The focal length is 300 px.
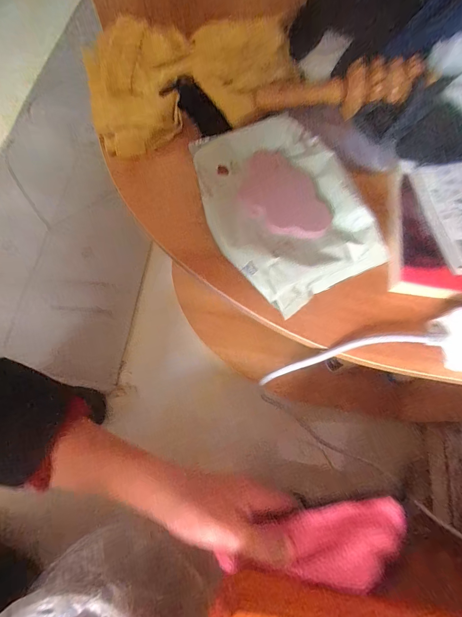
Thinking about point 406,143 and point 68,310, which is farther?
point 68,310

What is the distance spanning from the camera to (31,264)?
0.854 m

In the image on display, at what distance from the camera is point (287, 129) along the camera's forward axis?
0.311 meters

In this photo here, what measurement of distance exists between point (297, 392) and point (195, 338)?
10.85 inches

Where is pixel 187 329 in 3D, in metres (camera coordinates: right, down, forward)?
(-0.111, 0.052, 0.767)

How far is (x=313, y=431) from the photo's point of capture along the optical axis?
68.1 cm

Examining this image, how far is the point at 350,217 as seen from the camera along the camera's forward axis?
0.270 m

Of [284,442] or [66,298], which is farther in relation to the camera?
[66,298]

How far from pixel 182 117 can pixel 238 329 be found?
50.3 cm

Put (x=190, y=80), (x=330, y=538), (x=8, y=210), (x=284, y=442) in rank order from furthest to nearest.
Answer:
(x=8, y=210) → (x=284, y=442) → (x=190, y=80) → (x=330, y=538)

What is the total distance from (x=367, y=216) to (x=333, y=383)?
49.4 centimetres

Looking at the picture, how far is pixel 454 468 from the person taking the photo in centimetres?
55.5

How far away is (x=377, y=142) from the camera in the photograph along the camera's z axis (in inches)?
13.06

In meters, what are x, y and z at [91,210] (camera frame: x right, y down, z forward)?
(-0.426, -0.299, 0.918)

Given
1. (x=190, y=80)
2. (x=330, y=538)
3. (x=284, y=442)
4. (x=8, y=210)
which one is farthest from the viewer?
(x=8, y=210)

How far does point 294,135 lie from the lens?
31.3cm

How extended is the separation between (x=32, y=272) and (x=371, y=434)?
945 millimetres

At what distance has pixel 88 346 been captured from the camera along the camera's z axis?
77.9 cm

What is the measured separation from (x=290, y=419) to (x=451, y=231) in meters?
0.529

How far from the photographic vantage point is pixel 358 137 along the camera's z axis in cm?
33.8

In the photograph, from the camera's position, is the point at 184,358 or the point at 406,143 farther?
the point at 184,358

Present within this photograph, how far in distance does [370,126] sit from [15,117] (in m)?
1.389

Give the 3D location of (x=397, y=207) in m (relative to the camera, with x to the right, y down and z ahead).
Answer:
(0.174, -0.105, 0.315)
